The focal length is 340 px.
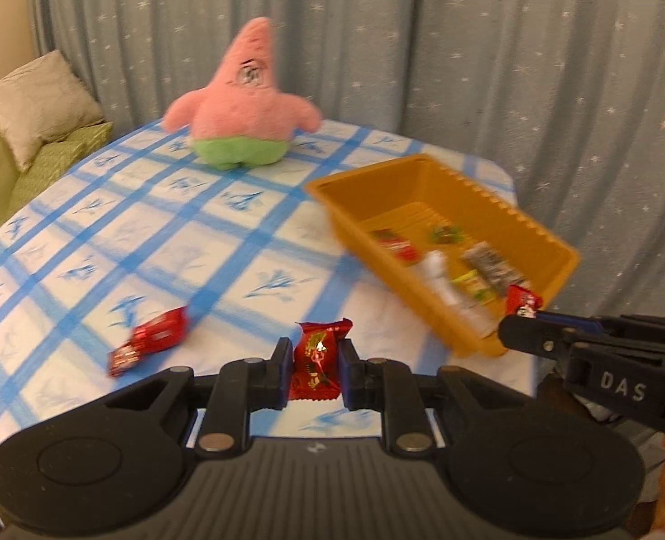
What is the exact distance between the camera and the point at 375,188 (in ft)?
1.391

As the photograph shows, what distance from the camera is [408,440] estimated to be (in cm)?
6.2

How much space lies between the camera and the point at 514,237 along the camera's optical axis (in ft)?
1.231

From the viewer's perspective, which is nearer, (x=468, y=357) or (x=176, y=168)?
(x=468, y=357)

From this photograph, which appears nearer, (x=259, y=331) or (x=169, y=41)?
(x=259, y=331)

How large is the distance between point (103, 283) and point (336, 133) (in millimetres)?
524

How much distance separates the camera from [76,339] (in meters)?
0.270

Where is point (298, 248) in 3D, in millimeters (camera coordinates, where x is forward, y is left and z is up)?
(395, 40, 25)

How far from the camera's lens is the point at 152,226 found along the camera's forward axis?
0.406 m

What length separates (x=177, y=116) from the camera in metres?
0.436

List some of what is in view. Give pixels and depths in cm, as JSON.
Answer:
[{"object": "red candy packet", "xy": [318, 363], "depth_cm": 14.3}, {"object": "pink plush star", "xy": [241, 108], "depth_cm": 42.9}]

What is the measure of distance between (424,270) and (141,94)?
1110 mm

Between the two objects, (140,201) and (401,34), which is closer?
(140,201)

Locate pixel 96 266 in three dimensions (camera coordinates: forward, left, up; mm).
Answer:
(344, 292, 3)

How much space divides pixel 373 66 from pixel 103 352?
2.200ft

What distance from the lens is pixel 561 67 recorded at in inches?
18.03

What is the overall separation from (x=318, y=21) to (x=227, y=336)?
750 millimetres

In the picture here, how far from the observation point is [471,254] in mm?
373
